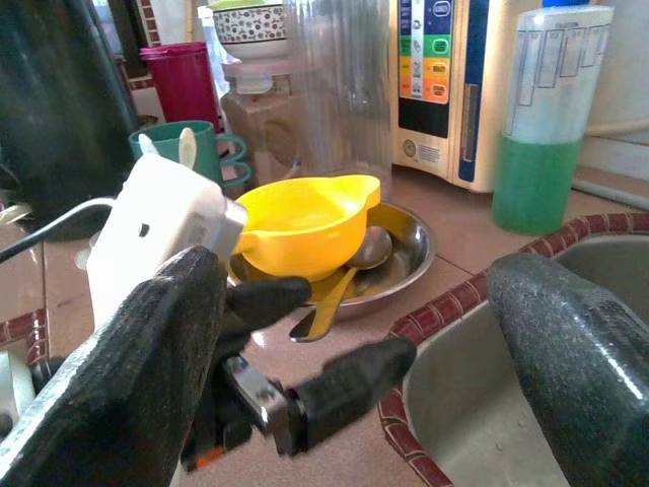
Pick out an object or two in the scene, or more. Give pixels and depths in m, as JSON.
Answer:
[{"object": "steel dish", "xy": [402, 263], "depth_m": 0.320}, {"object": "spoon", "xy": [350, 271], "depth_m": 0.289}]

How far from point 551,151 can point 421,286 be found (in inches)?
5.75

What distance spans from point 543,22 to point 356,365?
27.6 cm

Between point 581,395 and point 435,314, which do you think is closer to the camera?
point 581,395

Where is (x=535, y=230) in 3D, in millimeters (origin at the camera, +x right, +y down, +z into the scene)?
(181, -7, 349)

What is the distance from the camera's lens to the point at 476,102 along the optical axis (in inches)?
13.84

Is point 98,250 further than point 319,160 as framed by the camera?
No

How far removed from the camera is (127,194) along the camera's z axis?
14.6 cm

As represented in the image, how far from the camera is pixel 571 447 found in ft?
0.232

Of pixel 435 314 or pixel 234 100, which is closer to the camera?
pixel 435 314

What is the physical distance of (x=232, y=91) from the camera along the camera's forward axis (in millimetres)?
431

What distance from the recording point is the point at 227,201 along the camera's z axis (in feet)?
0.463

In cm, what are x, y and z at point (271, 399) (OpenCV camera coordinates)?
(-1.8, 5.3, 13.4)

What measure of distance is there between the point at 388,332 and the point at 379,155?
7.40 inches

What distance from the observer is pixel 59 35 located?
0.367m

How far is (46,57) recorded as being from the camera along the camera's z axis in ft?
1.197

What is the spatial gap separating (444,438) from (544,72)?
0.292m

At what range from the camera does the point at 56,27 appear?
1.193 ft
